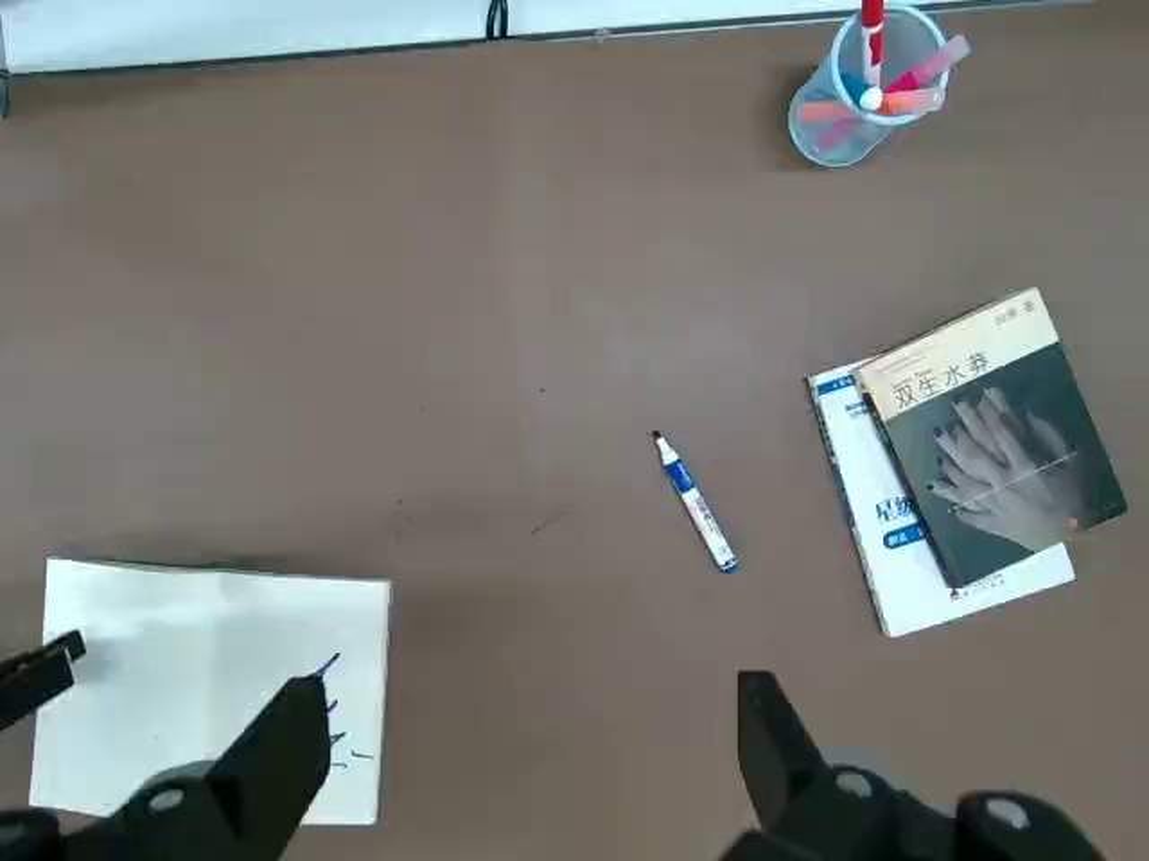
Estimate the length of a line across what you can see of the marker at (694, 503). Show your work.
Real size: about 13.8 cm
Edge pixels: (655, 430), (731, 571)
Apparent size = sqrt((731 - 655)^2 + (571 - 430)^2) = 160 px
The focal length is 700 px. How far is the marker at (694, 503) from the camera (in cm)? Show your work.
Distance = focal length * real size / apparent size = 700 * 13.8 / 160 = 60.4 cm
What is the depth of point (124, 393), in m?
0.60
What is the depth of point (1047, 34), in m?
0.61
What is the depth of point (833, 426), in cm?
59.9
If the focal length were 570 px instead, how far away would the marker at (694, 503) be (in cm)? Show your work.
Distance = focal length * real size / apparent size = 570 * 13.8 / 160 = 49.2 cm
